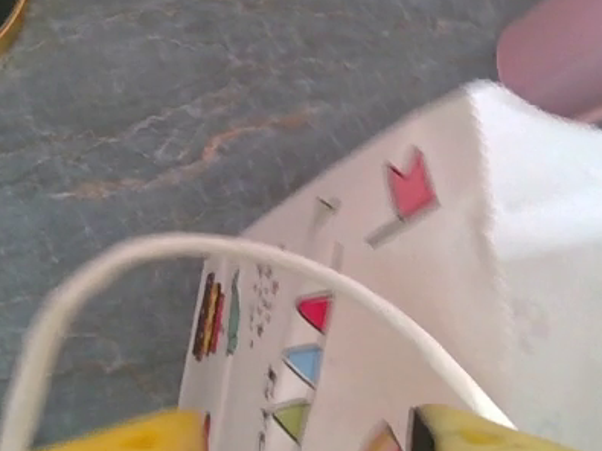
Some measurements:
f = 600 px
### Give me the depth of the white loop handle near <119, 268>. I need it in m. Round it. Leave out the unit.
0.34

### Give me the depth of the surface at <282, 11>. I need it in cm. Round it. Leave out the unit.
42

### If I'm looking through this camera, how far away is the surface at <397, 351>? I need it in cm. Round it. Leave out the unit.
13

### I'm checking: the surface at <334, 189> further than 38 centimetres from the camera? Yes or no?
no

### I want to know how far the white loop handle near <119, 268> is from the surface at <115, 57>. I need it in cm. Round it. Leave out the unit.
13

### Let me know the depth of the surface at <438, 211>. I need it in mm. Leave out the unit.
131

